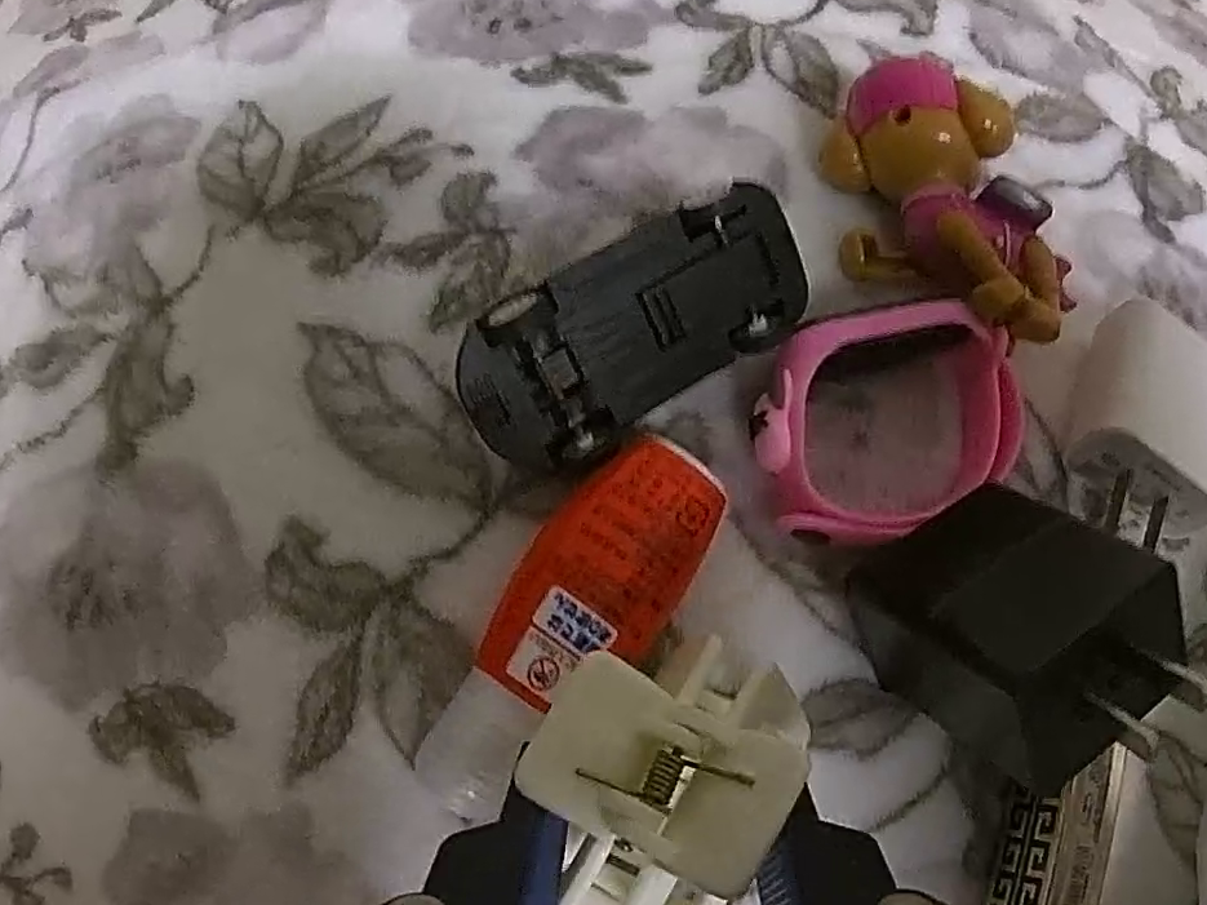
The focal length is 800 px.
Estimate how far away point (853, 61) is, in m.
0.199
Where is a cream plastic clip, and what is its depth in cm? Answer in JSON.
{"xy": [662, 790], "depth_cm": 10.4}
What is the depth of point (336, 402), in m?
0.162
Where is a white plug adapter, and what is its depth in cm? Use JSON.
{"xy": [1156, 420], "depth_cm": 15.0}
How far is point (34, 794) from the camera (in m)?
0.134
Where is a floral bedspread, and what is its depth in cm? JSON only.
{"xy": [110, 400], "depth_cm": 15.8}
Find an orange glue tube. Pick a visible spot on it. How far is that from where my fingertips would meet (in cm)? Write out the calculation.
Where the fingertips would meet: pixel (647, 769), depth ≈ 13.1 cm
Orange glue tube: pixel (600, 581), depth ≈ 13.8 cm
Forward = object depth − fingertip depth = 13.8 − 13.1 = 0.7 cm
Right of the fingertips ≈ -0.8 cm
Down from the fingertips ≈ -3.1 cm
Total distance = √(forward² + right² + down²) = √(0.7² + (-0.8)² + (-3.1)²) = 3.3 cm
